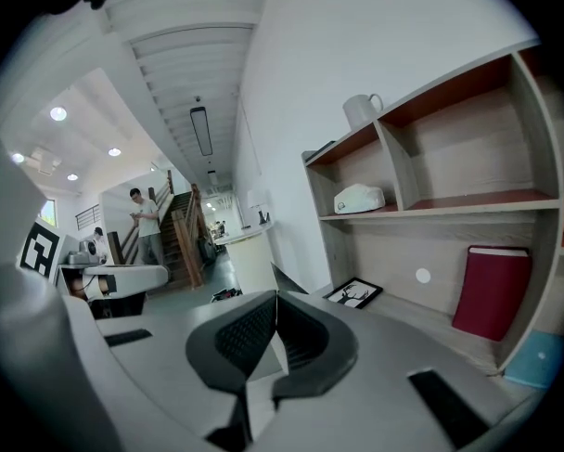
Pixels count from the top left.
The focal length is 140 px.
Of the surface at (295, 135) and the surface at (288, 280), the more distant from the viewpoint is the surface at (288, 280).
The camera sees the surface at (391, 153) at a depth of 23.2 cm.
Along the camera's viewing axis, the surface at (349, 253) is 58.2 cm out.
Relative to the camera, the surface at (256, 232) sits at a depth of 95.6 cm.
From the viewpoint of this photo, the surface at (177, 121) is 150.6 cm away.
